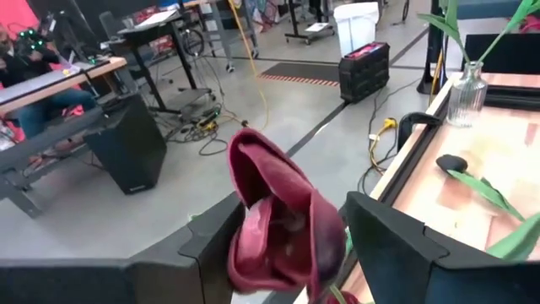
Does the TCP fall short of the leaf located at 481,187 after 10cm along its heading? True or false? True
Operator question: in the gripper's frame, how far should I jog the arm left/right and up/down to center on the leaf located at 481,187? 31.0cm to the right, 13.4cm down
